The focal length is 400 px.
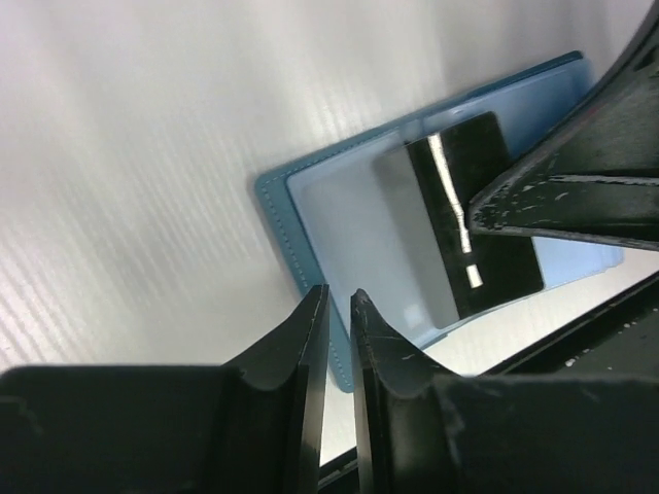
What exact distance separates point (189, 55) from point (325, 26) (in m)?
0.05

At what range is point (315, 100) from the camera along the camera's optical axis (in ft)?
0.52

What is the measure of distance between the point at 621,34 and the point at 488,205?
0.12 m

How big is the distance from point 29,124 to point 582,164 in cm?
19.3

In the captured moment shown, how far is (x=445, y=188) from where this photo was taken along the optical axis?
0.577ft

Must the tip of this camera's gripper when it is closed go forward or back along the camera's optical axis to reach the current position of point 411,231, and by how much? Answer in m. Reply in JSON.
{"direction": "forward", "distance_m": 0.029}

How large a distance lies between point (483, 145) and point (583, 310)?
123 millimetres

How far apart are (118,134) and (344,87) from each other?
0.280 feet

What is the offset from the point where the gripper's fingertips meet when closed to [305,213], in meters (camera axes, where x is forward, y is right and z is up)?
(0.014, -0.013, 0.033)

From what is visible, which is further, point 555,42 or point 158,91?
point 555,42

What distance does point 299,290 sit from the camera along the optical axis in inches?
6.64

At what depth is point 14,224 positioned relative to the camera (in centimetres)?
13.3

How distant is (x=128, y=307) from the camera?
14.8cm

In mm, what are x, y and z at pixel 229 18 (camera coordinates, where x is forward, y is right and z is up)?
(142, -38, 82)

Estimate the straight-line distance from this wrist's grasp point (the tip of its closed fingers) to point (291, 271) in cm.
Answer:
2.7

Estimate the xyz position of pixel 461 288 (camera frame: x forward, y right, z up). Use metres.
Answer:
(0.188, 0.059, -0.019)

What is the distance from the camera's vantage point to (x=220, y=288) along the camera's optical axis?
15.8cm

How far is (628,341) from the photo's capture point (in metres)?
0.24

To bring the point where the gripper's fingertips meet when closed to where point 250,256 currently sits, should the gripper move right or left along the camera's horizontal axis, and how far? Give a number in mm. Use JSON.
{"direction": "left", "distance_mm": 34}

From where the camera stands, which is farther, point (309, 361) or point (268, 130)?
point (268, 130)

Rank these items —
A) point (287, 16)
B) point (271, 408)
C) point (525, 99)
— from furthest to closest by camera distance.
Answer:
point (525, 99) → point (287, 16) → point (271, 408)

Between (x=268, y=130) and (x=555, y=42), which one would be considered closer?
(x=268, y=130)

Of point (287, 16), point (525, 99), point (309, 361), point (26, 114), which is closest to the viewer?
point (309, 361)

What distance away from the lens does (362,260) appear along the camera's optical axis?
0.17 meters

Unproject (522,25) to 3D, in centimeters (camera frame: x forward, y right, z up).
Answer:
(18.2, 8.6, 10.2)

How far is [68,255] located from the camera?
0.456ft
